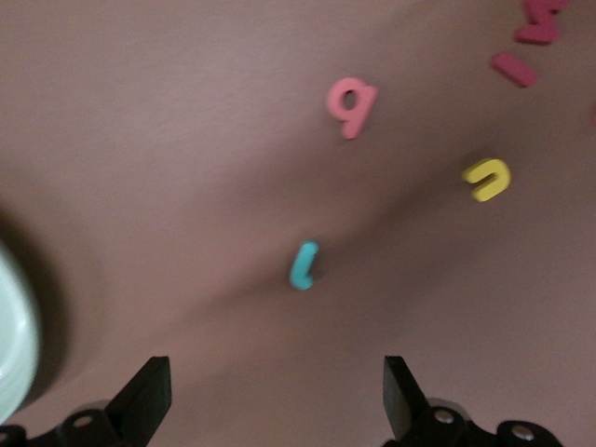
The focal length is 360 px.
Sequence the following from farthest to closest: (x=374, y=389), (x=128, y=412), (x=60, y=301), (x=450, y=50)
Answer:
(x=374, y=389), (x=60, y=301), (x=450, y=50), (x=128, y=412)

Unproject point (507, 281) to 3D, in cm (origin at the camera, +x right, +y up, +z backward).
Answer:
(15.0, -3.9, -25.9)

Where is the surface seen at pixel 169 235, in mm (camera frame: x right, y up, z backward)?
(-87, -5, -238)

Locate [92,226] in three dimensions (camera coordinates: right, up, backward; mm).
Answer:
(-136, 1, -234)

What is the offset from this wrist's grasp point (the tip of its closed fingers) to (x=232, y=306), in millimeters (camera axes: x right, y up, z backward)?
(-38, 6, -90)

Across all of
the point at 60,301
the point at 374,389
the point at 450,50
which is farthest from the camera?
the point at 374,389

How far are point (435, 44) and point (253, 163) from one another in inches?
5.16

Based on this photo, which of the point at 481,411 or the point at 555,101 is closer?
the point at 555,101

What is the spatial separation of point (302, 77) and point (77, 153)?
146mm

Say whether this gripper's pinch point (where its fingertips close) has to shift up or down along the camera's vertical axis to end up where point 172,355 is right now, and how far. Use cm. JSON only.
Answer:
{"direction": "down", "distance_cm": 3.1}

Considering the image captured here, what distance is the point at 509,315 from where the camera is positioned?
267 millimetres

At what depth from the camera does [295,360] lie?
269 mm

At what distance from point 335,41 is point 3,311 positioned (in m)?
0.276

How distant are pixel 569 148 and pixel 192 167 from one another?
246mm

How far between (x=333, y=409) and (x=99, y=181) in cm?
23.7

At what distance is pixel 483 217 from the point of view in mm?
245

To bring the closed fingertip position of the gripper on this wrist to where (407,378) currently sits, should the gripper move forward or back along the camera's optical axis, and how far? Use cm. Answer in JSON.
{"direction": "back", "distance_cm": 3.6}

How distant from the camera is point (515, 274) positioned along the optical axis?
0.258m

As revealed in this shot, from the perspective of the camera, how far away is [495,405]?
0.289m

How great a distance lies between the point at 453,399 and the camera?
285 mm

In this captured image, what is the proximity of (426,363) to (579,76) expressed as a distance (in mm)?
219

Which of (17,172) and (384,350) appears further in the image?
(384,350)

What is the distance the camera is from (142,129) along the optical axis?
220 mm

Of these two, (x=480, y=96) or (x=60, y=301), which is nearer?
(x=480, y=96)

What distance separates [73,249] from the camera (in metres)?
0.237

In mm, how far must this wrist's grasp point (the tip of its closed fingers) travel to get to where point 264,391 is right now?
129

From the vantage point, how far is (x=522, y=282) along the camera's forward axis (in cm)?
26.0
